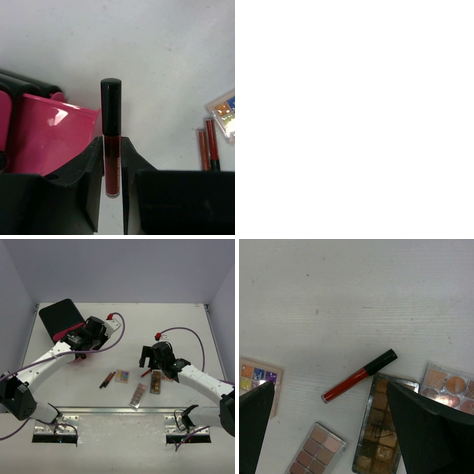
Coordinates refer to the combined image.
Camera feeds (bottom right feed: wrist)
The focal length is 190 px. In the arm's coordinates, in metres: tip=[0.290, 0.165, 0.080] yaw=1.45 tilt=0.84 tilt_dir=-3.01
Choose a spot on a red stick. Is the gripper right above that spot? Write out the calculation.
Red stick: pixel (361, 376)
Spot straight below the gripper: (349, 374)
Error right in the picture ~ 0.014 m
Error up in the picture ~ -0.001 m
Picture right, in the arm's axes = (cos(yaw), sin(yaw)) = (cos(1.45), sin(1.45)) = (0.121, 0.993)
Picture up, in the arm's axes = (-sin(yaw), cos(yaw)) = (-0.993, 0.121)
Move = error right * picture right + error up * picture up = 0.014 * (0.121, 0.993) + (-0.001) * (-0.993, 0.121) = (0.003, 0.014) m
New position = tip + move = (0.290, 0.165) + (0.003, 0.014) = (0.293, 0.179) m
Length of the move = sqrt(0.003**2 + 0.014**2) = 0.014 m
Lined up (within 0.02 m)? 0.014 < 0.02, so yes
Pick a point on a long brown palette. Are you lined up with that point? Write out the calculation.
Long brown palette: pixel (378, 434)
Spot straight below the gripper: (349, 374)
Error right in the picture ~ 0.034 m
Error up in the picture ~ -0.073 m
Picture right, in the arm's axes = (cos(yaw), sin(yaw)) = (cos(1.45), sin(1.45)) = (0.121, 0.993)
Picture up, in the arm's axes = (-sin(yaw), cos(yaw)) = (-0.993, 0.121)
Move = error right * picture right + error up * picture up = 0.034 * (0.121, 0.993) + (-0.073) * (-0.993, 0.121) = (0.077, 0.025) m
New position = tip + move = (0.290, 0.165) + (0.077, 0.025) = (0.367, 0.190) m
Length of the move = sqrt(0.077**2 + 0.025**2) = 0.081 m
Lined up (within 0.02 m)? 0.081 >= 0.02, so no
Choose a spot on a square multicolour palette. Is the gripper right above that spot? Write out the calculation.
Square multicolour palette: pixel (255, 376)
Spot straight below the gripper: (349, 374)
Error right in the picture ~ -0.131 m
Error up in the picture ~ -0.006 m
Picture right, in the arm's axes = (cos(yaw), sin(yaw)) = (cos(1.45), sin(1.45)) = (0.121, 0.993)
Picture up, in the arm's axes = (-sin(yaw), cos(yaw)) = (-0.993, 0.121)
Move = error right * picture right + error up * picture up = -0.131 * (0.121, 0.993) + (-0.006) * (-0.993, 0.121) = (-0.010, -0.131) m
New position = tip + move = (0.290, 0.165) + (-0.010, -0.131) = (0.280, 0.034) m
Length of the move = sqrt((-0.010)**2 + (-0.131)**2) = 0.131 m
Lined up (within 0.02 m)? 0.131 >= 0.02, so no
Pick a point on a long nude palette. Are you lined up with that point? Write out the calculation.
Long nude palette: pixel (317, 449)
Spot straight below the gripper: (349, 374)
Error right in the picture ~ -0.044 m
Error up in the picture ~ -0.102 m
Picture right, in the arm's axes = (cos(yaw), sin(yaw)) = (cos(1.45), sin(1.45)) = (0.121, 0.993)
Picture up, in the arm's axes = (-sin(yaw), cos(yaw)) = (-0.993, 0.121)
Move = error right * picture right + error up * picture up = -0.044 * (0.121, 0.993) + (-0.102) * (-0.993, 0.121) = (0.096, -0.056) m
New position = tip + move = (0.290, 0.165) + (0.096, -0.056) = (0.386, 0.109) m
Length of the move = sqrt(0.096**2 + (-0.056)**2) = 0.111 m
Lined up (within 0.02 m)? 0.111 >= 0.02, so no
